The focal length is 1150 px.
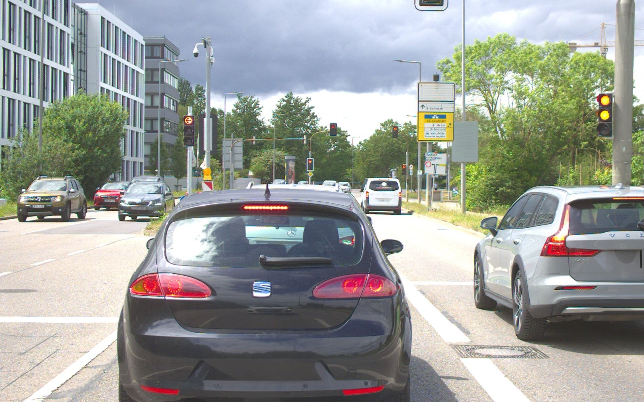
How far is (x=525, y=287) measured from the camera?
36.6 ft

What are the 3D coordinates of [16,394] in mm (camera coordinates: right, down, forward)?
(-2152, 1392, 8154)

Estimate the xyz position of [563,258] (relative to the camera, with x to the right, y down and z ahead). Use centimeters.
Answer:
(216, 54, 1018)

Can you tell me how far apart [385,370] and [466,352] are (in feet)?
13.5

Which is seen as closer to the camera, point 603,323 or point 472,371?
point 472,371

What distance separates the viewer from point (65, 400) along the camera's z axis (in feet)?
25.8

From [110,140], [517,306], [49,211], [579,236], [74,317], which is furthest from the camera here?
[110,140]

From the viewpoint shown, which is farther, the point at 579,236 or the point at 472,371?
the point at 579,236

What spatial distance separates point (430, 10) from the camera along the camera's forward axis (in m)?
21.9

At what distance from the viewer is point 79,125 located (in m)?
60.3

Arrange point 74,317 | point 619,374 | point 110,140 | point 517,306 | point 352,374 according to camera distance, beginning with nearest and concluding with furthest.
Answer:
point 352,374, point 619,374, point 517,306, point 74,317, point 110,140

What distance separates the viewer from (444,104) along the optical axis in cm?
6763

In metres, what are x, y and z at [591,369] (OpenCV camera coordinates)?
(2.22, 1.40, 9.37)

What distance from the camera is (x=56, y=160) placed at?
5221 cm

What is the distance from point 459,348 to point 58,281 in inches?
327

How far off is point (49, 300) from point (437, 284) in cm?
587

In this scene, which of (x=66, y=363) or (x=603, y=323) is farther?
(x=603, y=323)

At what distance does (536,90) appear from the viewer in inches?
3141

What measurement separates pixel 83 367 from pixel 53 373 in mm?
269

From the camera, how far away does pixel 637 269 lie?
396 inches

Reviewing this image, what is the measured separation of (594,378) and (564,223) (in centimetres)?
178

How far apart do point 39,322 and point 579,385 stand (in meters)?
6.04

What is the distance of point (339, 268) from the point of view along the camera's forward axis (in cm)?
687
